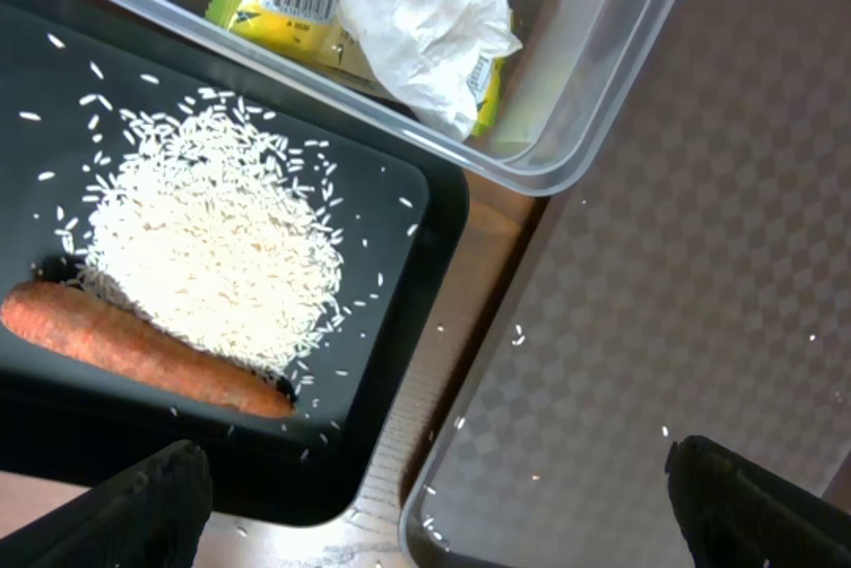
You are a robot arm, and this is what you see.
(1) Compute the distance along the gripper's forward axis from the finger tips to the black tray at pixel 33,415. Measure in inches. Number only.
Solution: 4.5
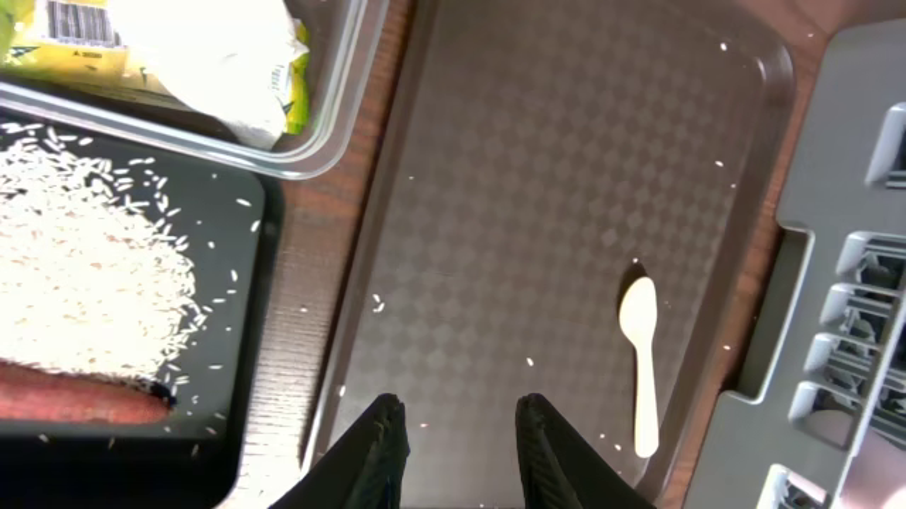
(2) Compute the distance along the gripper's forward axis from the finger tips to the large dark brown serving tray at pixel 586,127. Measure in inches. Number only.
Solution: 9.6
